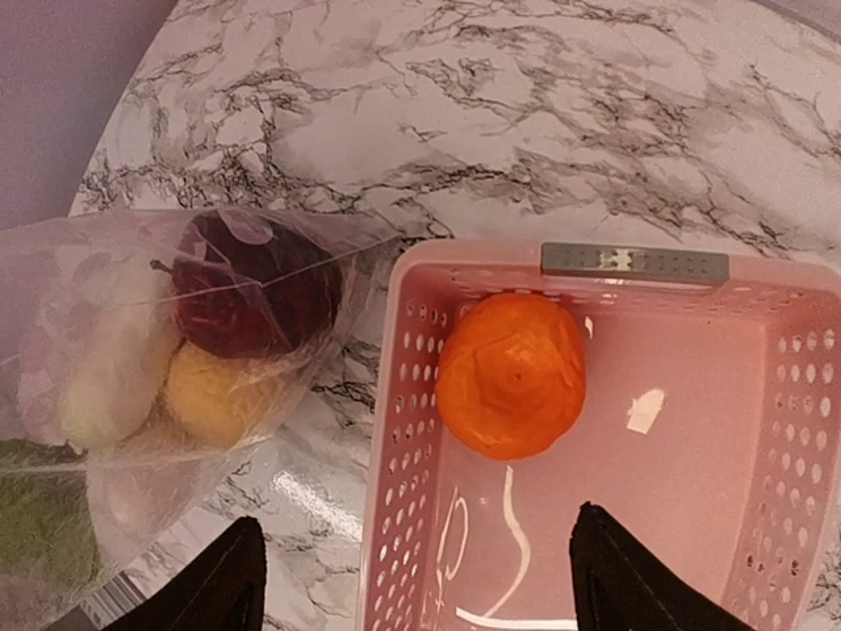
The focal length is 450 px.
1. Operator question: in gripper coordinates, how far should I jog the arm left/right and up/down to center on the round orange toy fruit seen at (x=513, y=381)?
47 mm right; 30 mm down.
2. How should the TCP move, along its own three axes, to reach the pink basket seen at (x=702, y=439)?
163 mm right; 68 mm down; 96 mm forward.
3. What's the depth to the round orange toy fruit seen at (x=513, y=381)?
203 mm.
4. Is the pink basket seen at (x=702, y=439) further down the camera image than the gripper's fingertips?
No.
